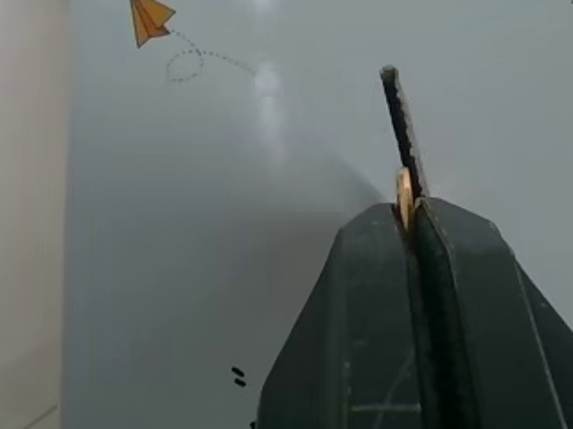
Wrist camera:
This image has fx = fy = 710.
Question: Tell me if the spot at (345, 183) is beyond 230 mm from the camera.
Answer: No

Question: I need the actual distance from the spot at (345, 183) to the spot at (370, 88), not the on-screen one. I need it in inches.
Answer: About 0.8 in.

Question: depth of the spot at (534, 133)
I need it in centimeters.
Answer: Somewhere near 12.5 cm.

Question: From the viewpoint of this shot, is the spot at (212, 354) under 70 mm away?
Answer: No

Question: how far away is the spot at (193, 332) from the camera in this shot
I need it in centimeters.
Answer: Roughly 10.5 cm from the viewpoint.

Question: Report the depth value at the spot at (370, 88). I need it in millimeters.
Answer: 127 mm.

